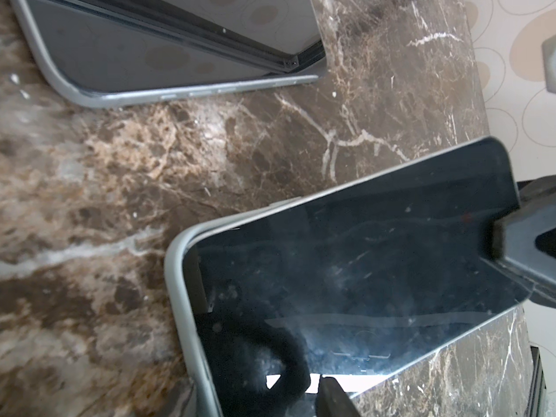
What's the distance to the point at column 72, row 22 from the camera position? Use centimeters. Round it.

8 centimeters

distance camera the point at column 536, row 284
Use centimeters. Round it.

14 centimeters

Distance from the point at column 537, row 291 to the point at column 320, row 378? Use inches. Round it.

5 inches

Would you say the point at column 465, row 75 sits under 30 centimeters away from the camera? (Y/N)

N

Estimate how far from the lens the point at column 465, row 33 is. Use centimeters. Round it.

53 centimeters

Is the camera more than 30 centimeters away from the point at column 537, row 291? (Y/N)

N

